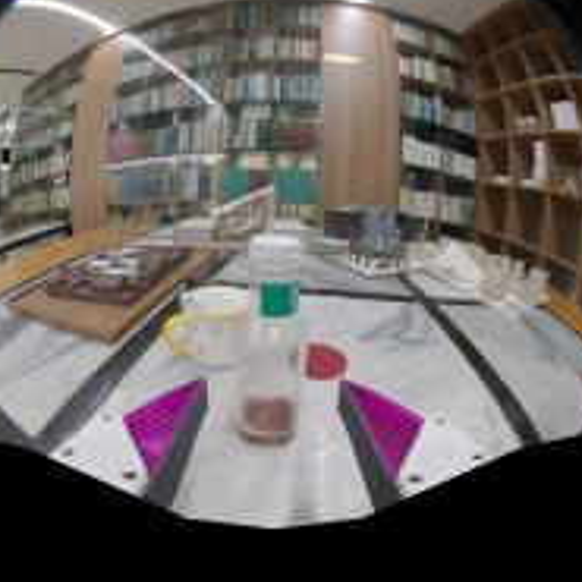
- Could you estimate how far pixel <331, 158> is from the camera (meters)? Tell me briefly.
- About 2.20 m.
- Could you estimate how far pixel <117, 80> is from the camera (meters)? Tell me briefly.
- About 1.93 m.
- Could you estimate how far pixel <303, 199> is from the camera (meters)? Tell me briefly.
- About 2.40 m.
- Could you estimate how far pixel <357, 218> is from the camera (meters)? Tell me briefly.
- About 0.87 m.
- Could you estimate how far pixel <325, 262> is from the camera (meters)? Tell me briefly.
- About 0.95 m.
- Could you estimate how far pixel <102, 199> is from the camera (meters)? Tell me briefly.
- About 2.44 m.
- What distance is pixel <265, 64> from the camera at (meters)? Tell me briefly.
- Roughly 1.99 m from the viewpoint.
